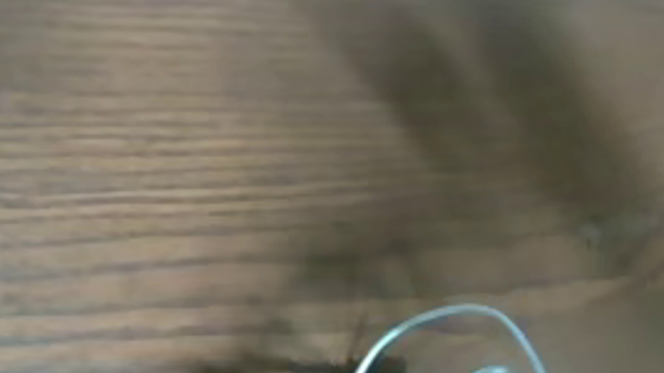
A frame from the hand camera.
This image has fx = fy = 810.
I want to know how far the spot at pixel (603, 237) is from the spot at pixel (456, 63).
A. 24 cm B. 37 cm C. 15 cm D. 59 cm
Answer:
C. 15 cm
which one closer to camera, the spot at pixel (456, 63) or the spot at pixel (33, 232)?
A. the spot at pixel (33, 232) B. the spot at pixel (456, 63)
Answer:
A. the spot at pixel (33, 232)
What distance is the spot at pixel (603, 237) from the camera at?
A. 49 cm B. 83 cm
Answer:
A. 49 cm
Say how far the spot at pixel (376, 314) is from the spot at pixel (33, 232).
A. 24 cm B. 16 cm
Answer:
B. 16 cm
